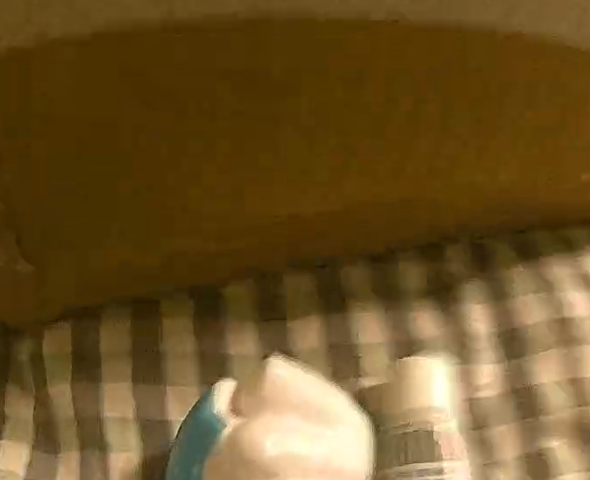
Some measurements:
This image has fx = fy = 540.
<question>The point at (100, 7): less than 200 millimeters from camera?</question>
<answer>Yep.</answer>
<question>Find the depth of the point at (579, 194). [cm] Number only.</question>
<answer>15.9</answer>
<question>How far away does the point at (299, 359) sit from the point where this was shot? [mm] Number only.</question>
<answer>142</answer>
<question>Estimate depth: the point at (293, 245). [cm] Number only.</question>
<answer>14.2</answer>
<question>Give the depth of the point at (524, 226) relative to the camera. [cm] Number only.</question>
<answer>17.4</answer>
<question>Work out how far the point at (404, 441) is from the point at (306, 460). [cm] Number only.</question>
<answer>3.5</answer>
